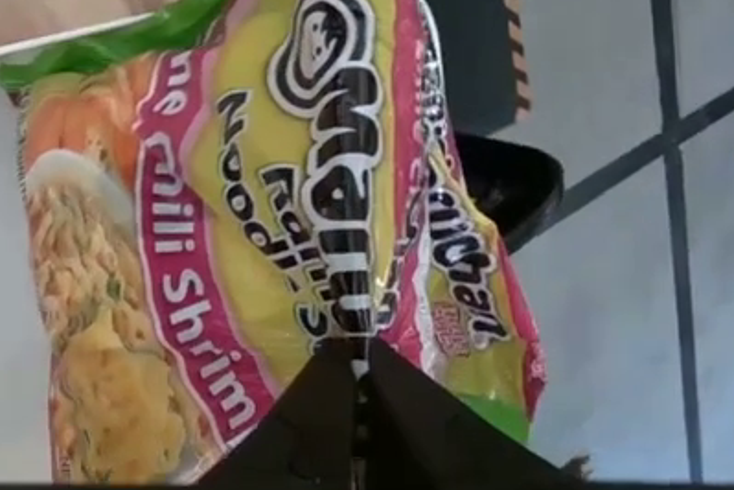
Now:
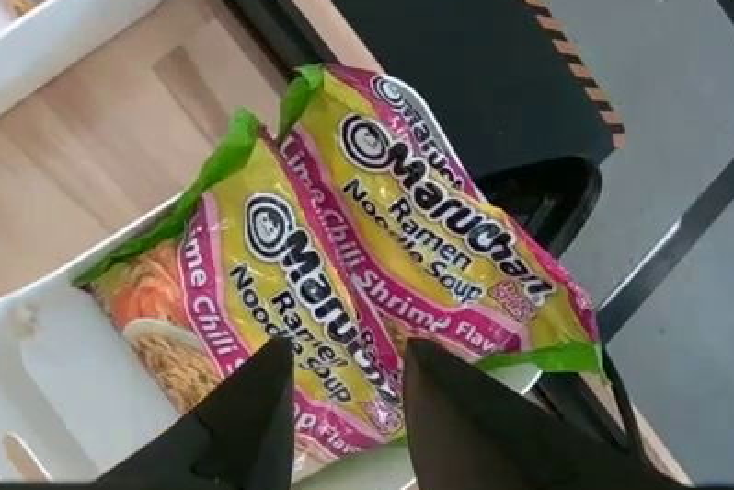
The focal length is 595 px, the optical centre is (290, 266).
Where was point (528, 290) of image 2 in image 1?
[474, 325]
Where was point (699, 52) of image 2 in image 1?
[618, 57]
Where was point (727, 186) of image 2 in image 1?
[588, 190]
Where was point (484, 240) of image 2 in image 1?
[455, 253]
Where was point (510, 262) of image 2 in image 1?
[471, 289]
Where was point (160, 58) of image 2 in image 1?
out of view
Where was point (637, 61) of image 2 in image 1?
[565, 44]
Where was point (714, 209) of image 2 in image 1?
[570, 206]
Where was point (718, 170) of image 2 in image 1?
[587, 173]
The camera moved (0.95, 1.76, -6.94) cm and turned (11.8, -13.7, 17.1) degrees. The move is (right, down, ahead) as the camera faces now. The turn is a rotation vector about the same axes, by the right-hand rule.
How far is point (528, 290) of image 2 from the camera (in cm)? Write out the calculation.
Same point in image 1: (474, 325)
Lens distortion: small
Without the rotation = (474, 325) rotated by (-11.8, 13.7, -17.1) degrees = (685, 376)
Parallax in x = 685 - 528 = 157 px
Pixels from centre = 685 - 290 = 395 px
Depth = (focal length · move right - pixels from centre · move ahead) / parallax = (595 · 0.95 - 395 · (-6.94)) / 157 = (565.25 - (-2741.3)) / 157 = 3306.55 / 157 = 21.1 cm
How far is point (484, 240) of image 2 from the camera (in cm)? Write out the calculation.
Same point in image 1: (455, 253)
Lens distortion: small
Without the rotation = (455, 253) rotated by (-11.8, 13.7, -17.1) degrees = (629, 304)
Parallax in x = 629 - 484 = 145 px
Pixels from centre = 629 - 290 = 339 px
Depth = (focal length · move right - pixels from centre · move ahead) / parallax = (595 · 0.95 - 339 · (-6.94)) / 145 = (565.25 - (-2352.66)) / 145 = 2917.91 / 145 = 20.1 cm
